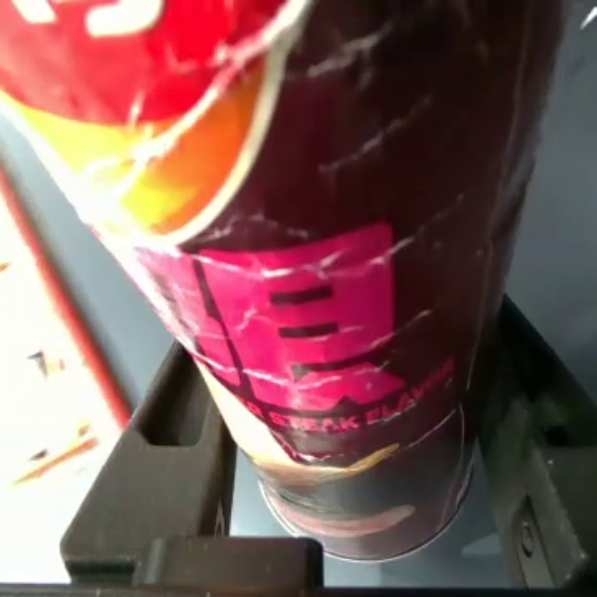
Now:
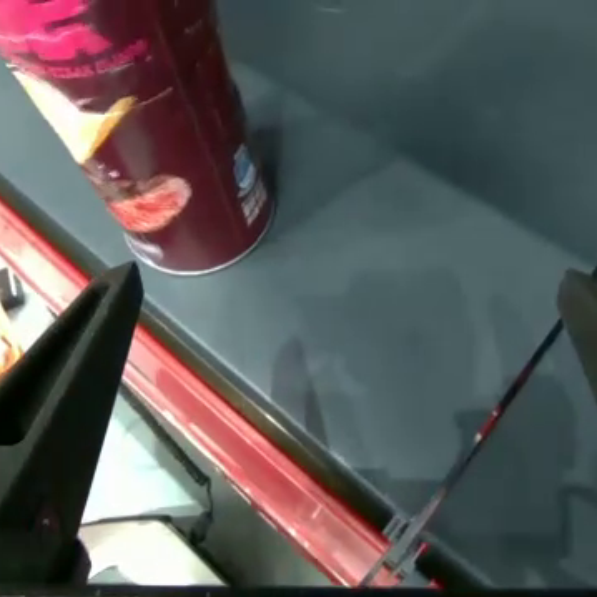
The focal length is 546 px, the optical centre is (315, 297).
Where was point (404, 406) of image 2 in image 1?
out of view
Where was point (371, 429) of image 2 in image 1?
out of view
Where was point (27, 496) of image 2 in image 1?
on the gripper
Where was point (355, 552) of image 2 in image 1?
out of view
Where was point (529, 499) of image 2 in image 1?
out of view
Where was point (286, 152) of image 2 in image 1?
hidden
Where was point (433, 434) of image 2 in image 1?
out of view
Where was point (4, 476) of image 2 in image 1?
on the gripper
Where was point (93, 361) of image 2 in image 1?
on the gripper
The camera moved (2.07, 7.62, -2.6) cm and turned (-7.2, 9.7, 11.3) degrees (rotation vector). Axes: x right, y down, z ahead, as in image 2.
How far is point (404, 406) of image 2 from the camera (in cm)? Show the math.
In image 1: out of view, so can't triangulate
Depth by eye: about 21.4 cm
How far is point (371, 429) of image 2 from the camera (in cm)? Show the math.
In image 1: out of view, so can't triangulate
Depth by eye: about 21.1 cm
